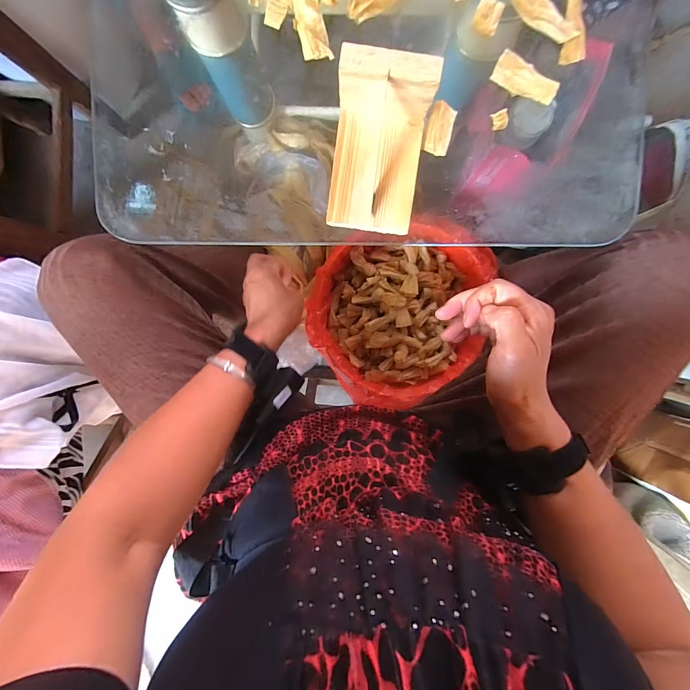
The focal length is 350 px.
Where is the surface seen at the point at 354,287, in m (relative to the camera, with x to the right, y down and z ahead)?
(0.015, -0.092, 0.562)

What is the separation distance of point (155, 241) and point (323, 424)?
0.256m

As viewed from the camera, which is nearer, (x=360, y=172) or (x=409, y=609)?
(x=409, y=609)

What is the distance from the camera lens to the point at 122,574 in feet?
0.729

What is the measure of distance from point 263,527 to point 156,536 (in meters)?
0.101

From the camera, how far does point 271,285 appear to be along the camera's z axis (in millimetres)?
386

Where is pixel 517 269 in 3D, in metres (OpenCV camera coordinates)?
(0.246, -0.108, 0.506)

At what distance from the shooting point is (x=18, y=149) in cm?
77.1

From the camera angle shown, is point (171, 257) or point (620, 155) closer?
point (620, 155)

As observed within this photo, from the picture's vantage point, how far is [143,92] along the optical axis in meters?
0.784

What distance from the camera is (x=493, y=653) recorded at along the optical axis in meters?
0.165

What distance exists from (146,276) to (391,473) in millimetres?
314

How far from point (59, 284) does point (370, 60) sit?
32.9 cm

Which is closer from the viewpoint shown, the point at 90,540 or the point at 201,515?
the point at 90,540

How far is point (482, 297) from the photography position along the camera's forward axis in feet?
0.956

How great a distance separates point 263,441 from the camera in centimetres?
38.9

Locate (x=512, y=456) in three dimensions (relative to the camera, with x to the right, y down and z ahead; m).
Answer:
(0.144, 0.097, 0.306)

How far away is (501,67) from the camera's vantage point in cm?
30.5

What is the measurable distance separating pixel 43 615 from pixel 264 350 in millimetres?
231

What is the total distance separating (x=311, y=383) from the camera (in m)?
0.761

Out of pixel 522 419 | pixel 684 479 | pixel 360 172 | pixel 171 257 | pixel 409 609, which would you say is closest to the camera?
pixel 409 609

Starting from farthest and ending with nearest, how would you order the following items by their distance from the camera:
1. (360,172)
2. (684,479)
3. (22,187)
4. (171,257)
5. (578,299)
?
(22,187) → (684,479) → (171,257) → (578,299) → (360,172)

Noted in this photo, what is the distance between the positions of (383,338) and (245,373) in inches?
9.89
